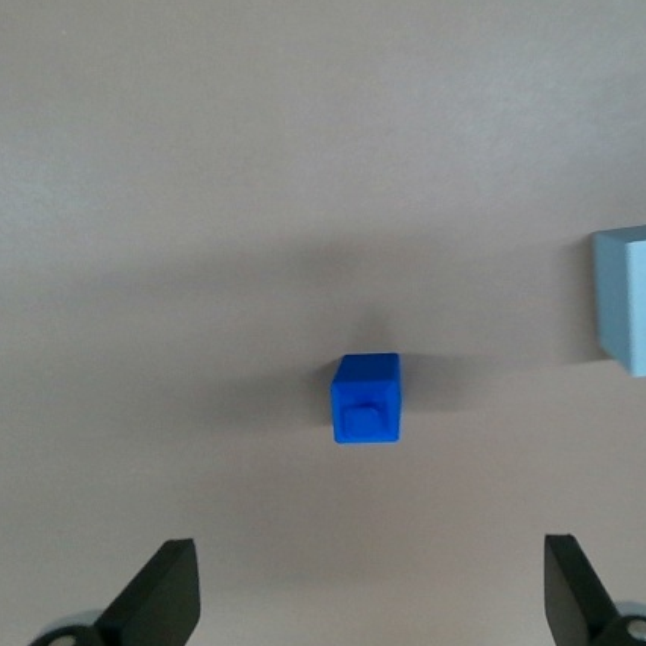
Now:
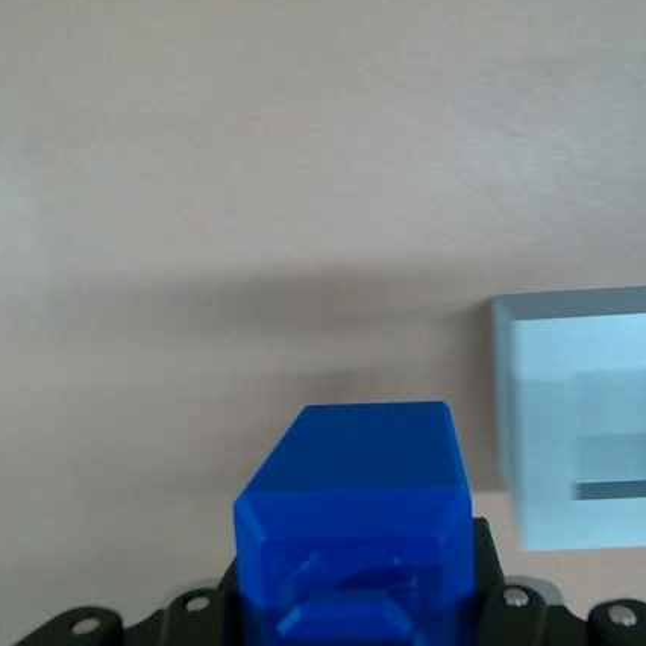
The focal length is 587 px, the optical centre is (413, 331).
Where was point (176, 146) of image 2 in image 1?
[385, 147]
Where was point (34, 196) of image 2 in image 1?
[290, 186]
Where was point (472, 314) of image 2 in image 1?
[577, 247]
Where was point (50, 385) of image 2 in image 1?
[302, 312]
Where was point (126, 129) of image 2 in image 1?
[351, 138]
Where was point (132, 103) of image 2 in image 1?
[355, 121]
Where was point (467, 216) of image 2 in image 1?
[575, 181]
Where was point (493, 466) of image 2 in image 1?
[595, 343]
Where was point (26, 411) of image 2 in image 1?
[285, 331]
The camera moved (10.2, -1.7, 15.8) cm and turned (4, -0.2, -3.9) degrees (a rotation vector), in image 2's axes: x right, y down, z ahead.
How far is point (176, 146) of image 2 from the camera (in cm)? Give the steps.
Match in image 1: (385, 147)
Lens distortion: small
Corrected for the turn = (385, 147) rotated by (-4, 0.2, 3.9) degrees = (399, 190)
Shift in x = 399 - 176 = 223 px
Pixels from centre = 399 - 413 = -14 px
Depth = (focal length * move right - pixels from centre * move ahead) / shift = (587 * 10.2 - (-14) * 15.8) / 223 = (5987.4 - (-221.2)) / 223 = 6208.6 / 223 = 27.8 cm
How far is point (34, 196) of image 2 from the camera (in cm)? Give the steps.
Match in image 1: (290, 186)
Lens distortion: small
Corrected for the turn = (290, 186) rotated by (-4, 0.2, 3.9) degrees = (303, 221)
Shift in x = 303 - 34 = 269 px
Pixels from centre = 303 - 413 = -110 px
Depth = (focal length * move right - pixels from centre * move ahead) / shift = (587 * 10.2 - (-110) * 15.8) / 269 = (5987.4 - (-1738)) / 269 = 7725.4 / 269 = 28.7 cm
